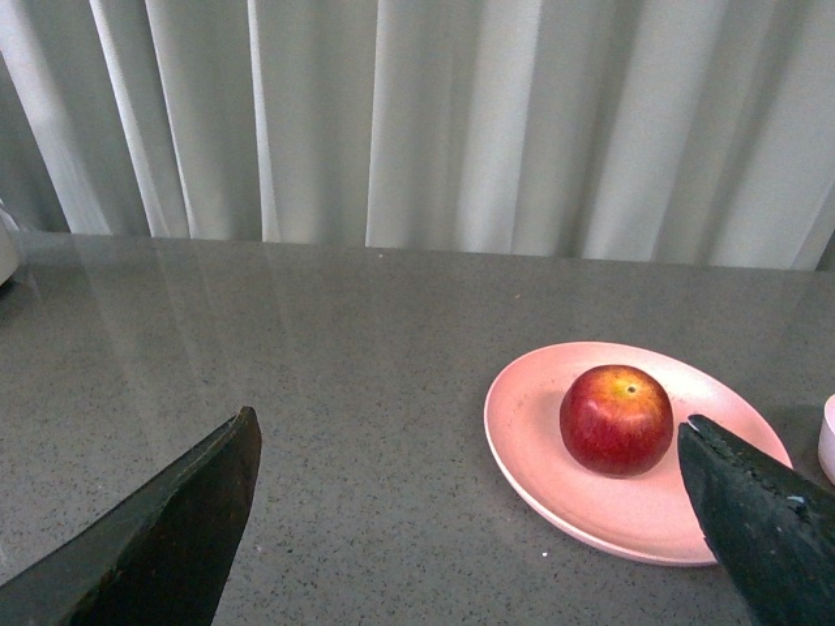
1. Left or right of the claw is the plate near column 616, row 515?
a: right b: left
a
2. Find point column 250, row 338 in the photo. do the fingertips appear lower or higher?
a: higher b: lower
b
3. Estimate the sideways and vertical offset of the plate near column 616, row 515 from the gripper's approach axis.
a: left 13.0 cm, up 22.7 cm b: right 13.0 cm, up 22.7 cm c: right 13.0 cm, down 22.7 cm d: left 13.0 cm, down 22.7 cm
c
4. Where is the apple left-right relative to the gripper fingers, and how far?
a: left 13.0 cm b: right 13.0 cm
b
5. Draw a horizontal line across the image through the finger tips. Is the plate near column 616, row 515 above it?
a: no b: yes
a
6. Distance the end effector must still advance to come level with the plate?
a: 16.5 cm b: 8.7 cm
a
